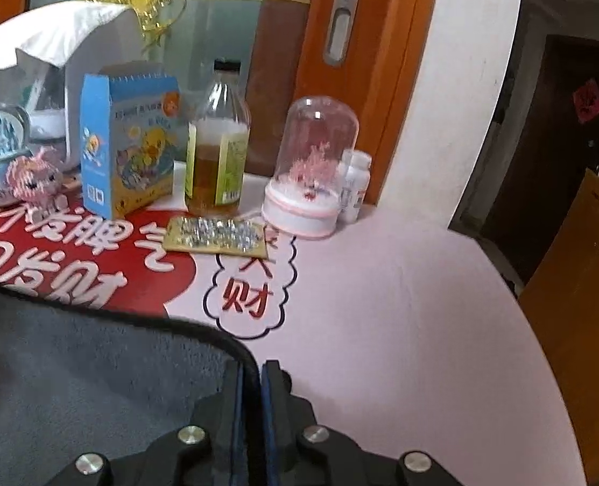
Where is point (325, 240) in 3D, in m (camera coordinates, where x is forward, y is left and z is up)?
(0.435, -0.034, 0.003)

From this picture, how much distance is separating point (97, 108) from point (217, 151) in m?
0.15

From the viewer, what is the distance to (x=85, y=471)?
47mm

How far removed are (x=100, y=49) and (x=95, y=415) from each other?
0.50m

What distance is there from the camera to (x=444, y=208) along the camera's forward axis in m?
0.60

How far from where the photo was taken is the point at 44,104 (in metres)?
0.37

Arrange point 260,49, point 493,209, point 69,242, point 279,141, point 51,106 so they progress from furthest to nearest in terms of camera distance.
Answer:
point 493,209 → point 279,141 → point 260,49 → point 51,106 → point 69,242

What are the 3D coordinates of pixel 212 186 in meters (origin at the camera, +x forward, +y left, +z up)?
(0.384, 0.102, 0.069)

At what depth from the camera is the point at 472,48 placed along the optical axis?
43.8 centimetres

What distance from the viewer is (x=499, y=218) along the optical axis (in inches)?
108.87

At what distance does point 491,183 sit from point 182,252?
3192 mm

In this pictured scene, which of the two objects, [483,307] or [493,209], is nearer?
[483,307]

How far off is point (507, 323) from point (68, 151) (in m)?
0.70

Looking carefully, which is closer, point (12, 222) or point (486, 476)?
point (486, 476)

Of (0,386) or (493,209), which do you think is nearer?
(0,386)

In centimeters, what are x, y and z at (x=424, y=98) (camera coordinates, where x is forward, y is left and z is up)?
(49.7, -21.9, 24.9)

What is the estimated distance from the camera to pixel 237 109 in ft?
1.17

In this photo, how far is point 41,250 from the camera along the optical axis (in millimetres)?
283

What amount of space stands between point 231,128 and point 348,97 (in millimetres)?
255

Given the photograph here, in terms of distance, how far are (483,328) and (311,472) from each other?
382mm

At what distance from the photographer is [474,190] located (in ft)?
9.28

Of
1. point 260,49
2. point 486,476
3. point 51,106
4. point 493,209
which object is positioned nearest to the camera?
point 486,476

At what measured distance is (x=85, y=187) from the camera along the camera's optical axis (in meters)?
0.35
